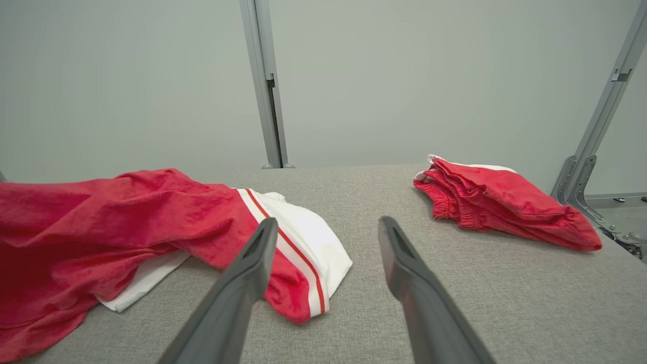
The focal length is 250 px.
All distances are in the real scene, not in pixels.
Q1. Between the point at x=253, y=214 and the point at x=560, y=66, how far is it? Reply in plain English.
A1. It's about 92.2 cm.

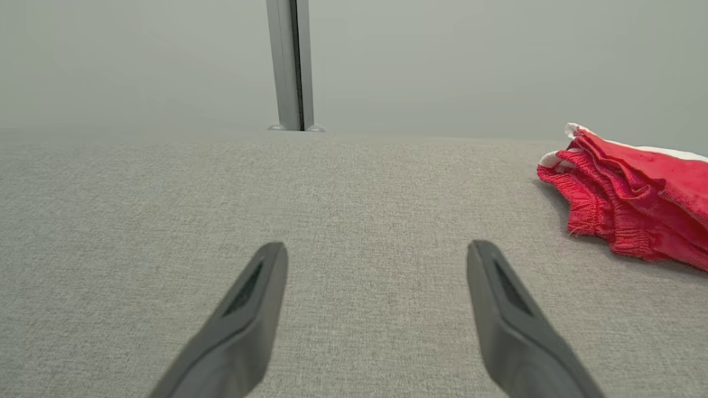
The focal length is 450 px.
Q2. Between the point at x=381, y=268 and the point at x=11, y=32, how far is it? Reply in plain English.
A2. It's about 83.8 cm.

